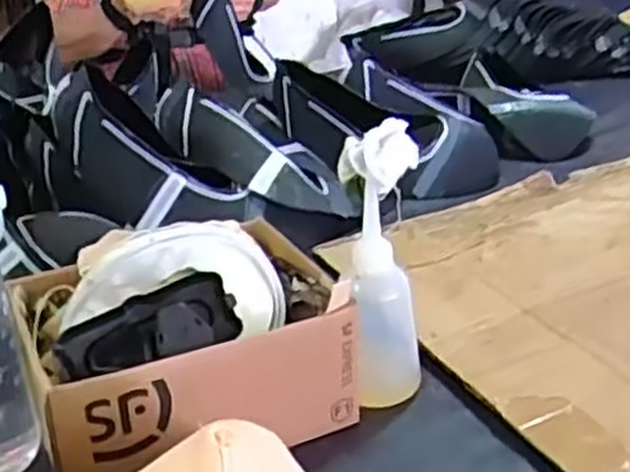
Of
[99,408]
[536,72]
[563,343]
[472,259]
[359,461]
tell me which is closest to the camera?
[99,408]

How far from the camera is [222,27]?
4.408 feet

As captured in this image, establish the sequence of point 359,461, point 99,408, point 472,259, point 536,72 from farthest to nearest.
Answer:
point 536,72, point 472,259, point 359,461, point 99,408

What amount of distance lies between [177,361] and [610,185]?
61.1 cm

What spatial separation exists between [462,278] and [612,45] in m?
0.731

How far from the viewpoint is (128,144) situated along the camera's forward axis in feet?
2.537

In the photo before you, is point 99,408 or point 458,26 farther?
point 458,26

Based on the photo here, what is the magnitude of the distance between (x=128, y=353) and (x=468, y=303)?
303 millimetres

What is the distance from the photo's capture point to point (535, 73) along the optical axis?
1.301 meters

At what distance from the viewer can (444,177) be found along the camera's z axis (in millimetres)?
941

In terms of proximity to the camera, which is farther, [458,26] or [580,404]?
[458,26]

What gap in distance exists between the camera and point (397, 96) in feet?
3.398

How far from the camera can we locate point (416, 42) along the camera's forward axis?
4.442 ft

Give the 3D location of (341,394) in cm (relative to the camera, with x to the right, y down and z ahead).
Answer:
(1.9, 11.0, 58.0)

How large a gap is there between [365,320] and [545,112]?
0.549 m

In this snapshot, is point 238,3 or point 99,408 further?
point 238,3

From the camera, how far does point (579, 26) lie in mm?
1288

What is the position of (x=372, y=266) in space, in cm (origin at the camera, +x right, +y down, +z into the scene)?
(4.1, 2.2, 59.7)

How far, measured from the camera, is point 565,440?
561 mm

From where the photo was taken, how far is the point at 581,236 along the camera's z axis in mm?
823

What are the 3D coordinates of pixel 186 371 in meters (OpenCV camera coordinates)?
(-0.078, 0.083, 0.516)

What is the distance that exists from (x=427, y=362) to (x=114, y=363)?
24.5 centimetres

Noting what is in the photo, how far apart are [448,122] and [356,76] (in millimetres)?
136
